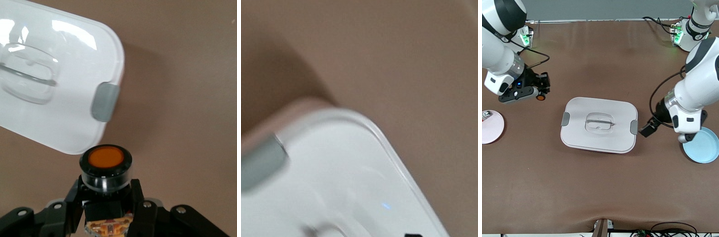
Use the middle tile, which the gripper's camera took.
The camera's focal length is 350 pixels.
Operator: What distance separates the surface at column 419, row 121 from the camera, in meters?
Robot: Roughly 0.541m
Operator: What distance separates the box at pixel column 299, row 171 from the camera, in meters?
Robot: Roughly 0.342m
Operator: What distance separates the surface at column 446, row 161 from the camera, in meters?
Robot: Roughly 0.580m
